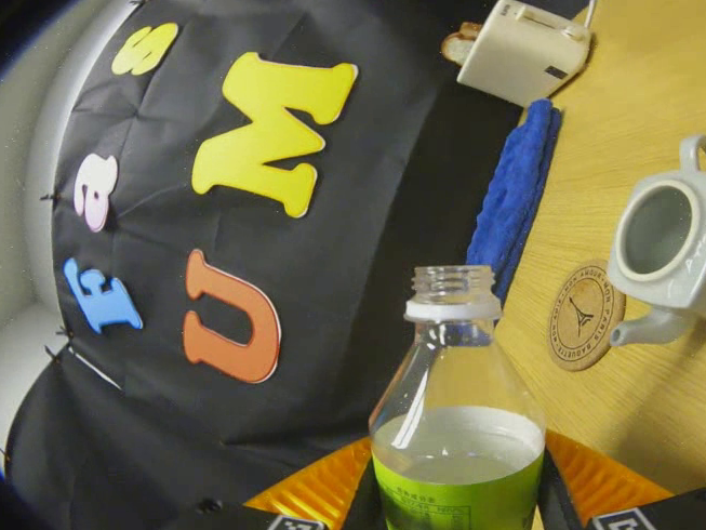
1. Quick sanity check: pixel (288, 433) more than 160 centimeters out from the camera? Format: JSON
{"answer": false}
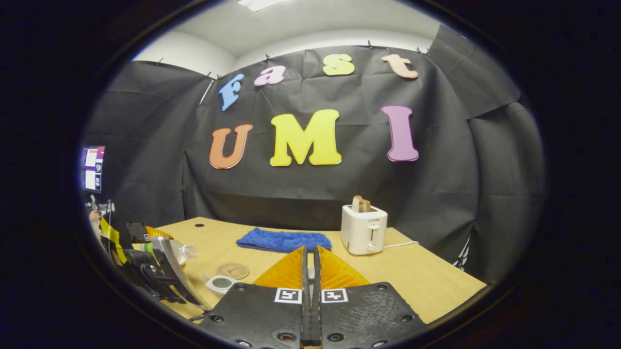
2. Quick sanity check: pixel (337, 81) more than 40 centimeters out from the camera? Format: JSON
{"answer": true}
